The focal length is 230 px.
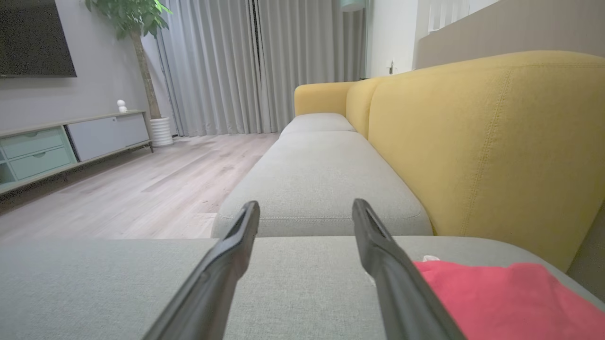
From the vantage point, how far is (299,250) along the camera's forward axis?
38.3 centimetres

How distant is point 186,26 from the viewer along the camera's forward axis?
3181mm

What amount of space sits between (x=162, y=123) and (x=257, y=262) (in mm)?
3261

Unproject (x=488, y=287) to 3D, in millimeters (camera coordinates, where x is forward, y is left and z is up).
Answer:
(207, -170, -91)

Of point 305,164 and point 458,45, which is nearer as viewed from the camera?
point 305,164

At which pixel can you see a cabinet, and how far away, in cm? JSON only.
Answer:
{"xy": [70, 141], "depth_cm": 181.5}

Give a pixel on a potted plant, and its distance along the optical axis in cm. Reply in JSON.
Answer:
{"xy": [137, 28], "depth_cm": 260.3}

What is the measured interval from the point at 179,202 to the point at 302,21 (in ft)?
9.686

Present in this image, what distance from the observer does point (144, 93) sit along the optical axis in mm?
3002

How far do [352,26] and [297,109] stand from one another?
1.476 metres

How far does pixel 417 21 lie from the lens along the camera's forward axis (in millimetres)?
1416

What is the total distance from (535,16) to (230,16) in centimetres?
352.6

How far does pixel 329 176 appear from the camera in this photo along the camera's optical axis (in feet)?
2.289

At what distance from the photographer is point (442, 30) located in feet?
3.773

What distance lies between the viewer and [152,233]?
1.129 metres

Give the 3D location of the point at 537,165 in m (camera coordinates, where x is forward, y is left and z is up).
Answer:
(0.408, -0.429, 0.043)

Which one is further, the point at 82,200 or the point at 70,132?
the point at 70,132

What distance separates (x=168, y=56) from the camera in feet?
10.957

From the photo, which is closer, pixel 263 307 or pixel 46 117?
pixel 263 307
